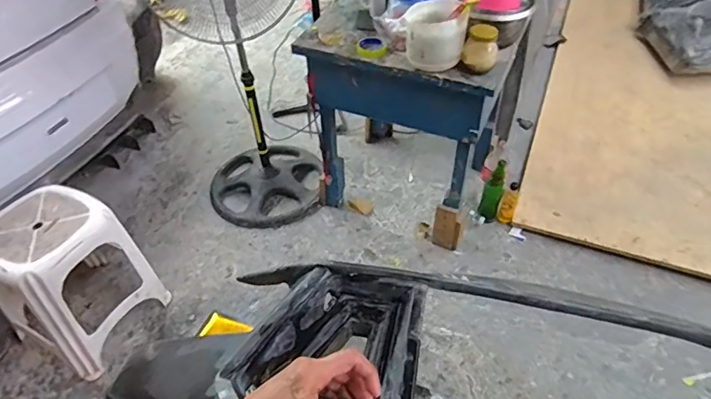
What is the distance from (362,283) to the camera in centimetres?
67.7

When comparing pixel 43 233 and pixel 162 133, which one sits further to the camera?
pixel 162 133

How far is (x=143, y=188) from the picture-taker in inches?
87.36

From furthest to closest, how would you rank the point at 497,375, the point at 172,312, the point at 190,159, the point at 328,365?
the point at 190,159 > the point at 172,312 > the point at 497,375 > the point at 328,365

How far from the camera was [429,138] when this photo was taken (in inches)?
89.51

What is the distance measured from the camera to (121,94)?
76.67 inches

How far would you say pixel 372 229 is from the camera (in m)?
1.983

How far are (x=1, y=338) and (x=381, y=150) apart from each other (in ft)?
5.195

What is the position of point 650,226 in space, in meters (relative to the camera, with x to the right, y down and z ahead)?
(1.143, 0.104, 1.943)

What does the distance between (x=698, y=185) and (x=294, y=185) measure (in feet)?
5.492

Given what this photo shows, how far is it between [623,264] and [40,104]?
85.16 inches

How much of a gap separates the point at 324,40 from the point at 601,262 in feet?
4.351

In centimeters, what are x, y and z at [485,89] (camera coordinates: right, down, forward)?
(35.3, -29.9, 136.2)

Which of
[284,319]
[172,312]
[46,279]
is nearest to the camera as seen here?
[284,319]

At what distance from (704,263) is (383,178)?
1237mm

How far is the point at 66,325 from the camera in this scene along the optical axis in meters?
1.391

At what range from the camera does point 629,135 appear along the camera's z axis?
2357 millimetres

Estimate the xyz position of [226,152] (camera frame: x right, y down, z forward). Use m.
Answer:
(-0.614, -0.226, 2.391)

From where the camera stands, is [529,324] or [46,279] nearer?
[46,279]

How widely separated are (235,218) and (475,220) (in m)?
0.954

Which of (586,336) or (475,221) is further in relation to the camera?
(475,221)

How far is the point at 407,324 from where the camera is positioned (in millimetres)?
631

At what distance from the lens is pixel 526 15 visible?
1412 millimetres
